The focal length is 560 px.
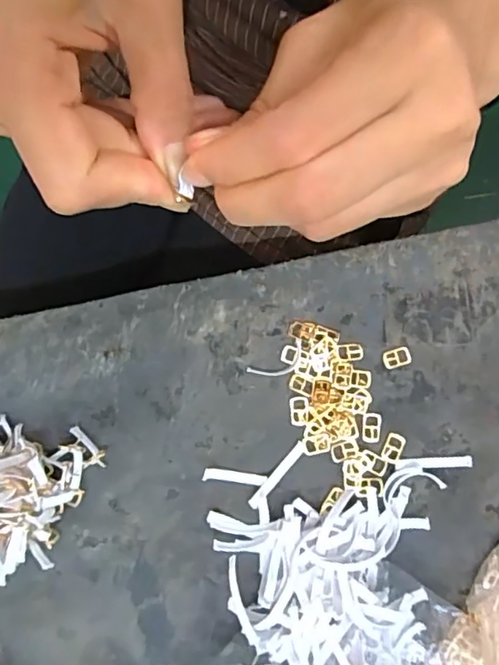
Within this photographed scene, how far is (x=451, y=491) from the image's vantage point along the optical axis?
0.365m

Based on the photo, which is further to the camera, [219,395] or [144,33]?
[219,395]

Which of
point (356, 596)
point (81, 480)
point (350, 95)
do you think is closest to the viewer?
point (350, 95)

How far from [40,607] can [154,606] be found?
0.227ft

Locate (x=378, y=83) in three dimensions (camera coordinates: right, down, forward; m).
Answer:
(0.034, -0.066, 0.143)

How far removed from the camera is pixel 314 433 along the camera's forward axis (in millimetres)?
371

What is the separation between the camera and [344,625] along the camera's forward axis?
33.2 centimetres

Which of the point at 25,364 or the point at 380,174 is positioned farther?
the point at 25,364

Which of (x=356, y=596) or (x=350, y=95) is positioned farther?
(x=356, y=596)

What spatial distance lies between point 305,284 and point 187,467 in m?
0.144

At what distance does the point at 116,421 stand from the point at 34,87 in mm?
265

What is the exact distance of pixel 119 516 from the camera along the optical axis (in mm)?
369

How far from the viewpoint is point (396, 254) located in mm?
391

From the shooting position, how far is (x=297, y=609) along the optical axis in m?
0.336

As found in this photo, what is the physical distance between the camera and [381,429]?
0.372 m

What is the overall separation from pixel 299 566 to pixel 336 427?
0.085m

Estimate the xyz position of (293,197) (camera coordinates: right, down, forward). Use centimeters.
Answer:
(1.2, -3.7, 15.1)

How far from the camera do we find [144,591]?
36.2cm

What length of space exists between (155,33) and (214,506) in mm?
287

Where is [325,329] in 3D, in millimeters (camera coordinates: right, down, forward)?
(52, -3, 381)

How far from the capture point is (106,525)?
14.51 inches

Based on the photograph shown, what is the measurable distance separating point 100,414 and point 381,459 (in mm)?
186

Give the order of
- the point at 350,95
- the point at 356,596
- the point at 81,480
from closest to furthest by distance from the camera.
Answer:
1. the point at 350,95
2. the point at 356,596
3. the point at 81,480
